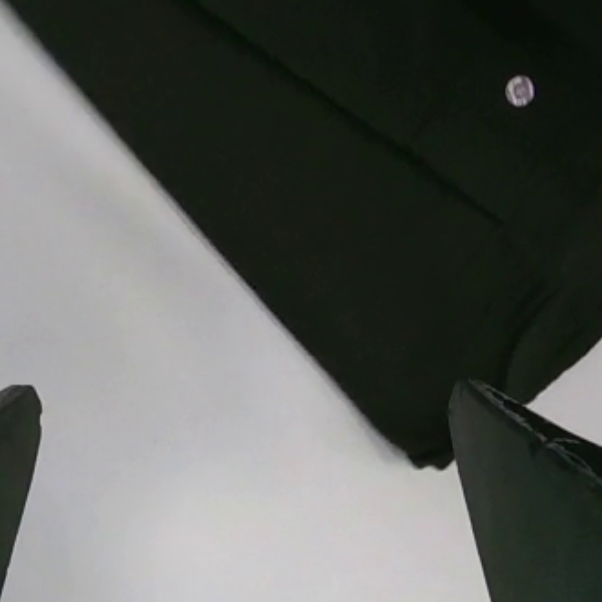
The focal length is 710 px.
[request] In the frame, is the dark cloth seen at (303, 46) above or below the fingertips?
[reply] above
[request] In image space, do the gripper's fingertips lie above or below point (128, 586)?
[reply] above
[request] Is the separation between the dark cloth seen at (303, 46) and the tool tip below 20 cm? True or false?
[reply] true
